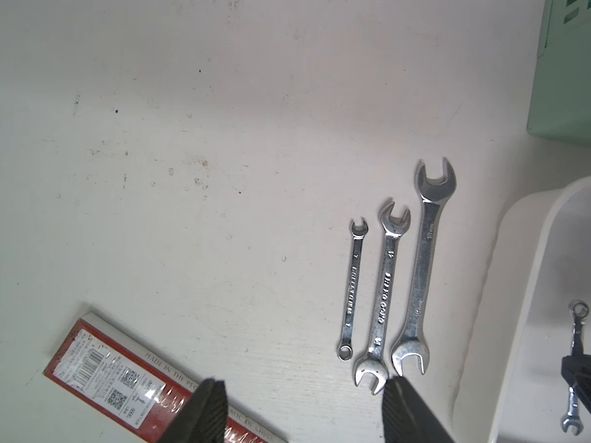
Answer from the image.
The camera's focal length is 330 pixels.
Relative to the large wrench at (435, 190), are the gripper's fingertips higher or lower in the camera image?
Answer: lower
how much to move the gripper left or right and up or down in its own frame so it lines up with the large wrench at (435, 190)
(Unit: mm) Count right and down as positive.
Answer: 110, 30
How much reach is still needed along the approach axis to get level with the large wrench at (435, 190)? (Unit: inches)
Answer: 7.8
